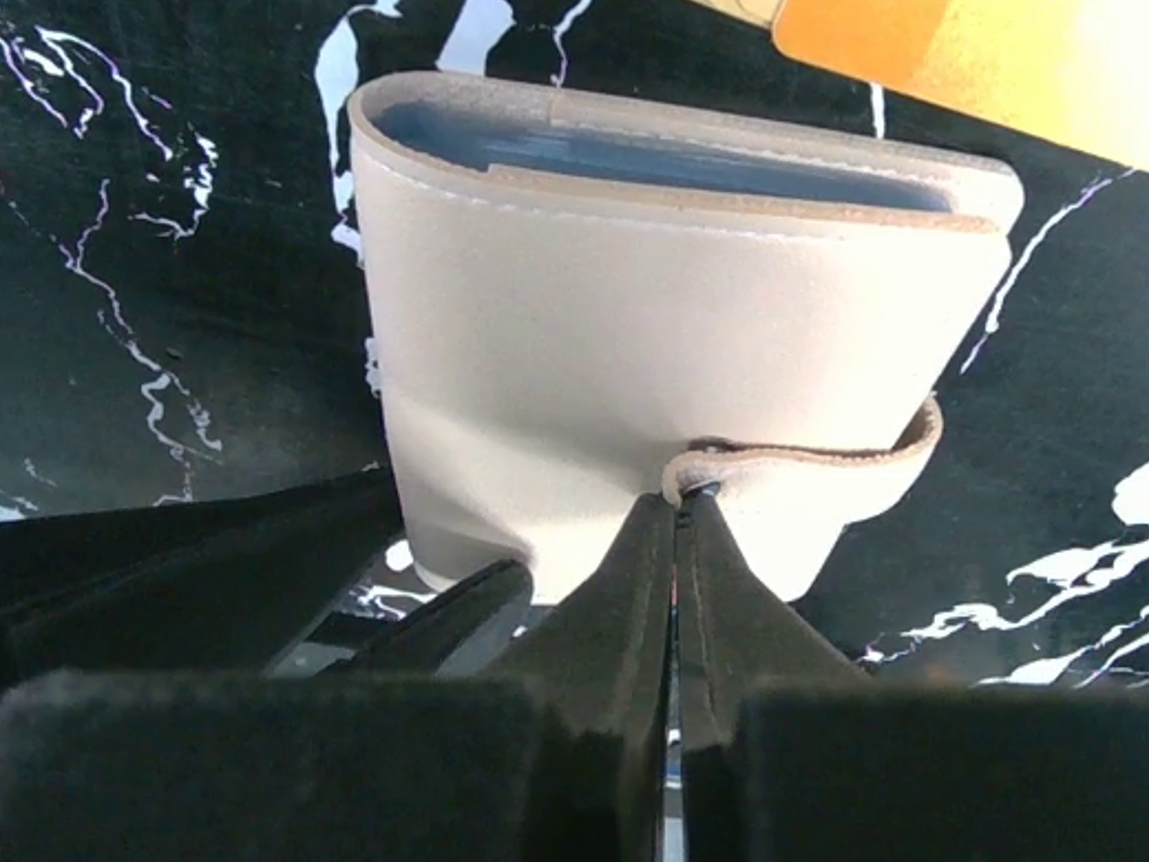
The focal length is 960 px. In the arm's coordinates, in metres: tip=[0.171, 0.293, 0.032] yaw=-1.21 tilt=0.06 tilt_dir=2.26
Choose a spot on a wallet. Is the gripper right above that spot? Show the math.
Wallet: at (681, 286)
Where the gripper would land: (680, 414)
Offset right in the image ~ 0.000 m
Offset up in the image ~ 0.049 m
Image right, in the arm's axes = (cos(yaw), sin(yaw)) = (cos(-1.21), sin(-1.21)) = (0.353, -0.936)
Image up, in the arm's axes = (-sin(yaw), cos(yaw)) = (0.936, 0.353)
Move = offset right * image right + offset up * image up = 0.000 * (0.353, -0.936) + 0.049 * (0.936, 0.353) = (0.046, 0.017) m
Target = tip + move = (0.171, 0.293) + (0.046, 0.017) = (0.217, 0.310) m
Distance to move = sqrt(0.046**2 + 0.017**2) = 0.049 m
Lined up (within 0.02 m)? 0.049 >= 0.02, so no
